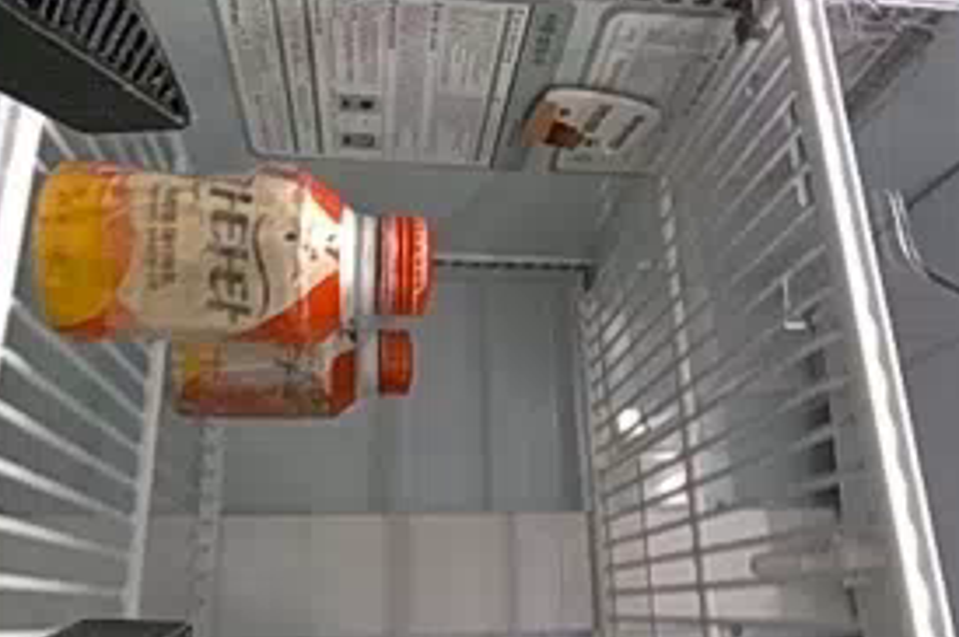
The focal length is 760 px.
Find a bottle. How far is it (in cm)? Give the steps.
Position in the image: (225, 257)
Opposite edges: (36, 251), (428, 258)
Apparent span = √((428 − 36)² + (258 − 251)²) = 392 px
True span ≈ 12.6 cm
Distance = focal length × true span / apparent span = 760 × 12.6 / 392 = 24.4 cm
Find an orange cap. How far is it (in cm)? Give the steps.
Position in the image: (407, 239)
Opposite edges: (406, 218), (406, 313)
Apparent span = 313 − 218 = 95 px
True span ≈ 3.3 cm
Distance = focal length × true span / apparent span = 760 × 3.3 / 95 = 26.4 cm
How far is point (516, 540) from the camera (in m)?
0.549
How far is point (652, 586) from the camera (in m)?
0.457
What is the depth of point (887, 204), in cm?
28.8
